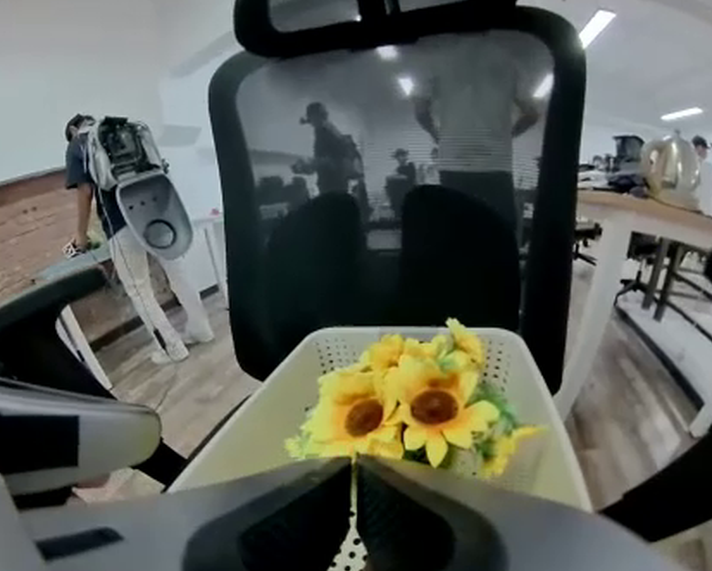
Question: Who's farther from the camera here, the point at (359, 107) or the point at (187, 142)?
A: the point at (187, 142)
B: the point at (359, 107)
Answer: A

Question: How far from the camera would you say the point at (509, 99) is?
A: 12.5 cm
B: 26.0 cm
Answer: B

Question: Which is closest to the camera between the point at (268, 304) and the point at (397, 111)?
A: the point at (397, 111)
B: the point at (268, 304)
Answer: A

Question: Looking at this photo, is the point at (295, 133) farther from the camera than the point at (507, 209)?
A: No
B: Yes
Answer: B

